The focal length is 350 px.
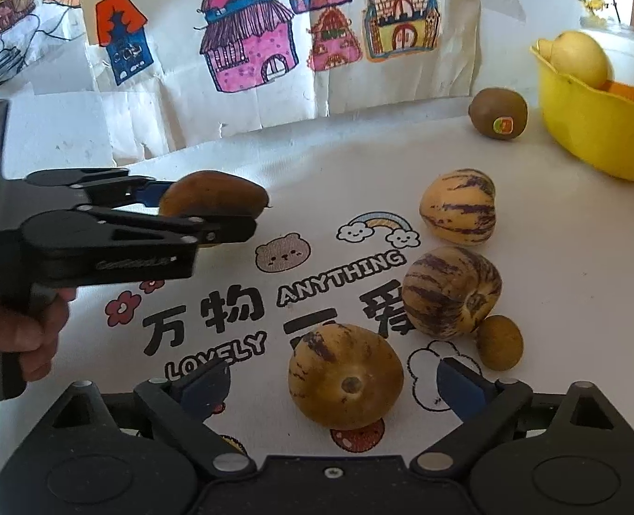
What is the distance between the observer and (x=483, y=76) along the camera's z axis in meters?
0.329

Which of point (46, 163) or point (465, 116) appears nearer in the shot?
point (46, 163)

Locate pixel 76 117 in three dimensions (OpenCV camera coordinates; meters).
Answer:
(-0.214, -0.127, 0.236)

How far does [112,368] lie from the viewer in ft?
0.630

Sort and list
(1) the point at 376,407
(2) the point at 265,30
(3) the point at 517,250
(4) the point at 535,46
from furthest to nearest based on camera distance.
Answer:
(4) the point at 535,46 → (2) the point at 265,30 → (3) the point at 517,250 → (1) the point at 376,407

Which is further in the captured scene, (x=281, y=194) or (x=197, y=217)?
(x=281, y=194)

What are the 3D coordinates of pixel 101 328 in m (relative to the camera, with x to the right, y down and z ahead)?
(-0.158, 0.049, 0.214)

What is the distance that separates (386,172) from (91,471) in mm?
291

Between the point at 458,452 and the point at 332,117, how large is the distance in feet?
1.044

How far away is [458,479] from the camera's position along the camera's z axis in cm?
5.0

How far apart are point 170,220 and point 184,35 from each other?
173 mm

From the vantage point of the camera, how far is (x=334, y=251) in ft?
0.780

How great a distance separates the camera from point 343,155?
0.318 m

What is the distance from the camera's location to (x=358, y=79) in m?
0.291

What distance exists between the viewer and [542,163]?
0.285m

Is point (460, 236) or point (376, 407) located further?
point (460, 236)

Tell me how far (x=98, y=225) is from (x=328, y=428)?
14.8cm

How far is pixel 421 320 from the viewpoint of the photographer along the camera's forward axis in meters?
0.165

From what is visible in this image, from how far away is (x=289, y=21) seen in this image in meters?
0.238

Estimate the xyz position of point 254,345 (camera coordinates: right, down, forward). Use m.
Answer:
(-0.036, 0.051, 0.195)

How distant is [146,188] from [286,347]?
144 millimetres

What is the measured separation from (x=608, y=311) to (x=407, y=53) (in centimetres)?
28.0

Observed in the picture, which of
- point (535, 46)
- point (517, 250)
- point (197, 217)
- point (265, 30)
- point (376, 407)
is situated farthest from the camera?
point (535, 46)
